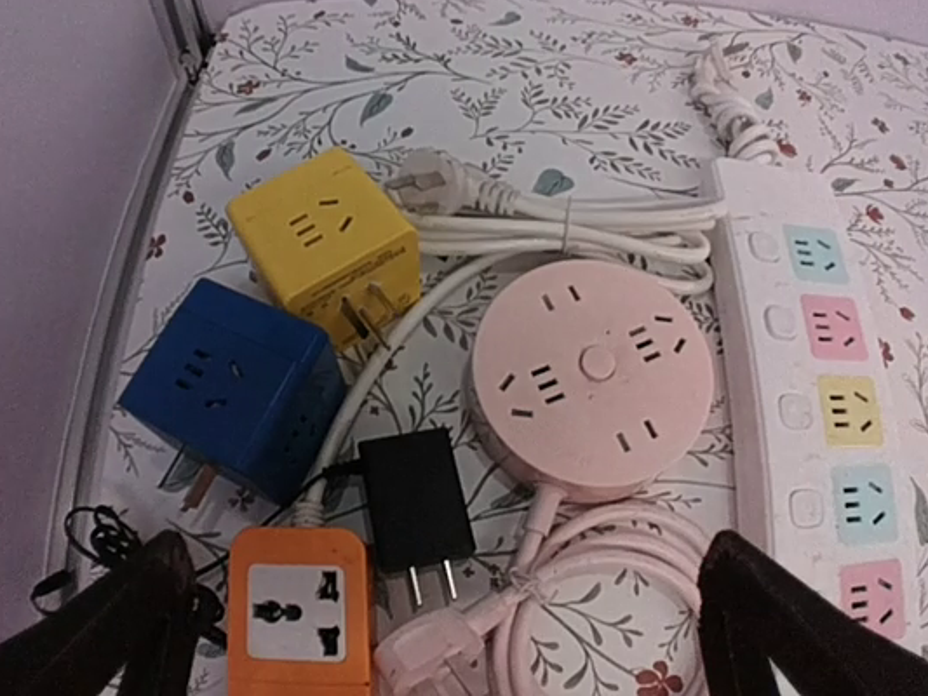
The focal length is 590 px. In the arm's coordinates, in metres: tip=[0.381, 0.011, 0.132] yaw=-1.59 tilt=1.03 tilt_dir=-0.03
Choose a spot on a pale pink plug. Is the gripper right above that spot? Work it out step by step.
Pale pink plug: pixel (443, 642)
Spot straight below the gripper: (443, 602)
Offset right in the picture ≈ 0.000 m
Offset up in the picture ≈ -0.015 m
Picture right, in the arm's axes = (cos(yaw), sin(yaw)) = (cos(-1.59), sin(-1.59)) = (-0.019, -1.000)
Picture up, in the arm's axes = (-sin(yaw), cos(yaw)) = (1.000, -0.019)
Move = offset right × picture right + offset up × picture up = 0.000 × (-0.019, -1.000) + (-0.015) × (1.000, -0.019) = (-0.015, 0.000) m
Target = tip + move = (0.381, 0.011) + (-0.015, 0.000) = (0.366, 0.011) m
Distance to move = √((-0.015)² + 0.000²) = 0.015 m
Lined up (within 0.02 m)? 0.015 < 0.02, so yes
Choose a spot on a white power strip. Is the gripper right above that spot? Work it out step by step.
White power strip: pixel (826, 385)
Spot straight below the gripper: (443, 602)
Offset right in the picture ≈ 0.167 m
Offset up in the picture ≈ 0.074 m
Picture right, in the arm's axes = (cos(yaw), sin(yaw)) = (cos(-1.59), sin(-1.59)) = (-0.019, -1.000)
Picture up, in the arm's axes = (-sin(yaw), cos(yaw)) = (1.000, -0.019)
Move = offset right × picture right + offset up × picture up = 0.167 × (-0.019, -1.000) + 0.074 × (1.000, -0.019) = (0.071, -0.168) m
Target = tip + move = (0.381, 0.011) + (0.071, -0.168) = (0.452, -0.157) m
Distance to move = √(0.071² + (-0.168)²) = 0.182 m
Lined up (within 0.02 m)? 0.182 ≥ 0.02, so no
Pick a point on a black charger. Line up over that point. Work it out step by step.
Black charger: pixel (418, 501)
Spot straight below the gripper: (443, 602)
Offset right in the picture ≈ -0.009 m
Offset up in the picture ≈ 0.036 m
Picture right, in the arm's axes = (cos(yaw), sin(yaw)) = (cos(-1.59), sin(-1.59)) = (-0.019, -1.000)
Picture up, in the arm's axes = (-sin(yaw), cos(yaw)) = (1.000, -0.019)
Move = offset right × picture right + offset up × picture up = -0.009 × (-0.019, -1.000) + 0.036 × (1.000, -0.019) = (0.036, 0.008) m
Target = tip + move = (0.381, 0.011) + (0.036, 0.008) = (0.417, 0.019) m
Distance to move = √(0.036² + 0.008²) = 0.037 m
Lined up before the move (within 0.02 m)? 0.037 ≥ 0.02, so no
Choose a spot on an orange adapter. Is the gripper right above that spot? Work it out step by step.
Orange adapter: pixel (298, 613)
Spot straight below the gripper: (443, 602)
Offset right in the picture ≈ -0.049 m
Offset up in the picture ≈ -0.007 m
Picture right, in the arm's axes = (cos(yaw), sin(yaw)) = (cos(-1.59), sin(-1.59)) = (-0.019, -1.000)
Picture up, in the arm's axes = (-sin(yaw), cos(yaw)) = (1.000, -0.019)
Move = offset right × picture right + offset up × picture up = -0.049 × (-0.019, -1.000) + (-0.007) × (1.000, -0.019) = (-0.006, 0.049) m
Target = tip + move = (0.381, 0.011) + (-0.006, 0.049) = (0.375, 0.060) m
Distance to move = √((-0.006)² + 0.049²) = 0.049 m
Lined up (within 0.02 m)? 0.049 ≥ 0.02, so no
